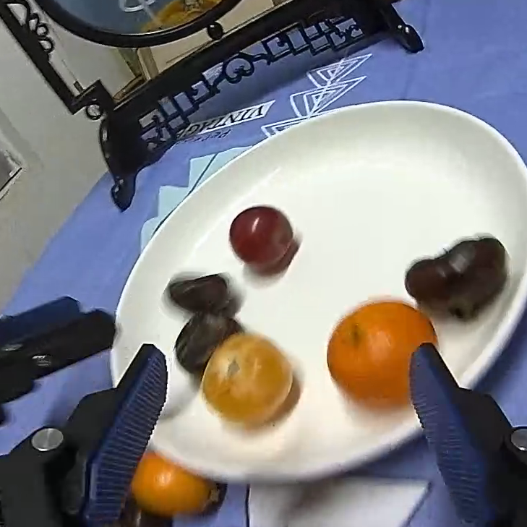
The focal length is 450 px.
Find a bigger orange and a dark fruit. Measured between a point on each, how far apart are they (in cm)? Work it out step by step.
Bigger orange: pixel (373, 343), depth ≈ 16.3 cm
Dark fruit: pixel (204, 330), depth ≈ 23.2 cm
Gap in the image plane ≈ 7.8 cm
Depth gap = 23.2 - 16.3 = 6.9 cm
Total distance = √(gap in the image plane² + depth gap²) = √(7.8² + 6.9²) = 10.4 cm
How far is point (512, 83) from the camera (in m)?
0.31
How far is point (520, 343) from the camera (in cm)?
17.5
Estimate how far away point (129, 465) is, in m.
0.09
